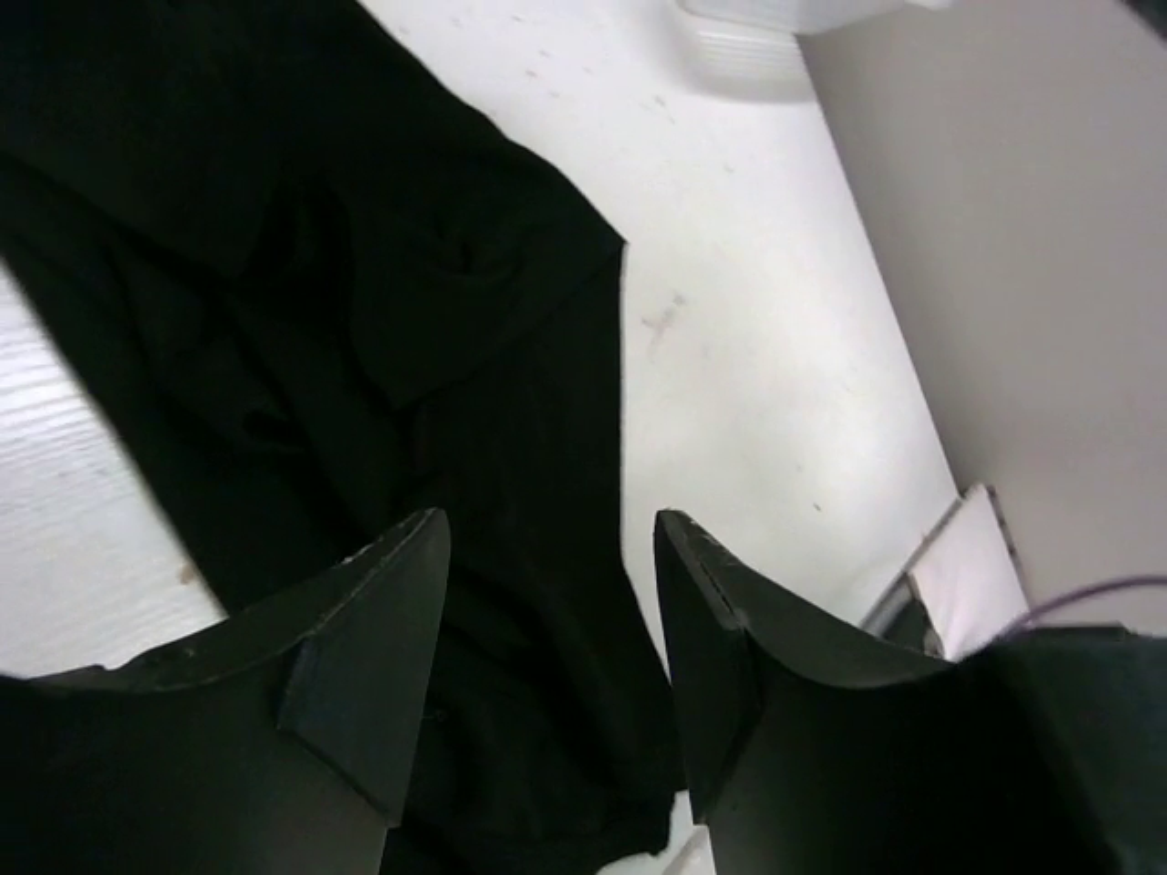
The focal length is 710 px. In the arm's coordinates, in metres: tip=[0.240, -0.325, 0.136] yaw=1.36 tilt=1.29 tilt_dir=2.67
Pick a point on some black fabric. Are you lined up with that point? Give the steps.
Black fabric: at (334, 305)
Spot straight below the gripper: (319, 582)
Gap right in the image ≈ -0.011 m (measured in the arm's xy plane; from this camera angle, the point appears right of the landing spot)
Gap up in the image ≈ 0.092 m
Image right, in the arm's axes = (cos(yaw), sin(yaw)) = (cos(1.36), sin(1.36)) = (0.209, 0.978)
Image up, in the arm's axes = (-sin(yaw), cos(yaw)) = (-0.978, 0.209)
Move = gap right × image right + gap up × image up = -0.011 × (0.209, 0.978) + 0.092 × (-0.978, 0.209) = (-0.092, 0.008) m
Target = tip + move = (0.240, -0.325) + (-0.092, 0.008) = (0.148, -0.317) m
Distance to move = √((-0.092)² + 0.008²) = 0.092 m
Lined up (within 0.02 m)? 0.092 ≥ 0.02, so no
